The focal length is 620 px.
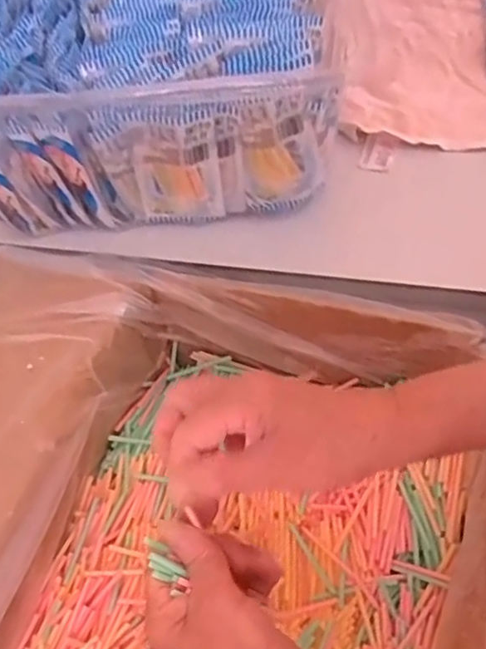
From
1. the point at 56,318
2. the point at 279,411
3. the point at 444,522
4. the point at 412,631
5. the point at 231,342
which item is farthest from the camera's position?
the point at 231,342

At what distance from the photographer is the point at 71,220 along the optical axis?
0.539 m

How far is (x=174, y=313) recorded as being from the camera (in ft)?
1.639

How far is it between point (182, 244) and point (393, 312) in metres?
0.187

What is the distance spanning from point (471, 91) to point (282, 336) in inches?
13.18

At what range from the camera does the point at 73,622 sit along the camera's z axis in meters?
0.376

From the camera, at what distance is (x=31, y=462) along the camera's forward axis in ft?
1.209

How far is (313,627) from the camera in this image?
37.9 centimetres

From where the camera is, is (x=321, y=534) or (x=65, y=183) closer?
(x=321, y=534)

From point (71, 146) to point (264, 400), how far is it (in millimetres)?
272

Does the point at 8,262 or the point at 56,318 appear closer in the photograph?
the point at 56,318

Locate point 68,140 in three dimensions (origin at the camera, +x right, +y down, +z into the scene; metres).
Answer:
(-0.124, -0.127, 0.474)

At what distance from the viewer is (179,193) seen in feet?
1.679

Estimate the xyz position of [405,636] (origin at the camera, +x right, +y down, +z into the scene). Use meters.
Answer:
(0.104, 0.200, 0.368)

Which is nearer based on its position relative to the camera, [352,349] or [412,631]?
[412,631]

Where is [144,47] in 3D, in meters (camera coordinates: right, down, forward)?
(-0.077, -0.213, 0.536)

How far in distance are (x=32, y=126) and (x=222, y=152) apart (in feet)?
0.442

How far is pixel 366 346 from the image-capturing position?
45.3 cm

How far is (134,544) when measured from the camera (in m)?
0.425

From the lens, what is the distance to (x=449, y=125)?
59.9cm

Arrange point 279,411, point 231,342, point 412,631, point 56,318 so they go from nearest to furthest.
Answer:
point 279,411, point 412,631, point 56,318, point 231,342

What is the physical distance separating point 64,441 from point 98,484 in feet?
0.283

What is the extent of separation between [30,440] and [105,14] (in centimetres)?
38.3
